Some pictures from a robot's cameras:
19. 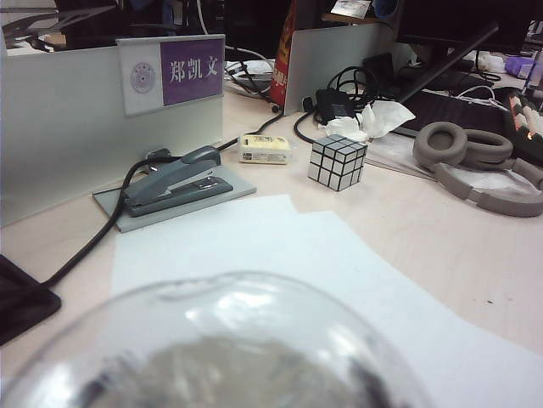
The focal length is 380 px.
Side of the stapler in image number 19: left.
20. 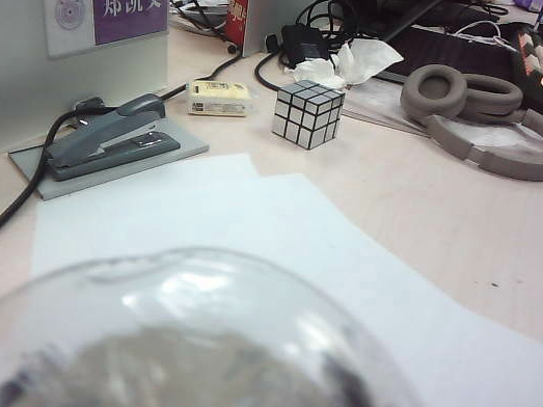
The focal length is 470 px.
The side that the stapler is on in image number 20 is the left.
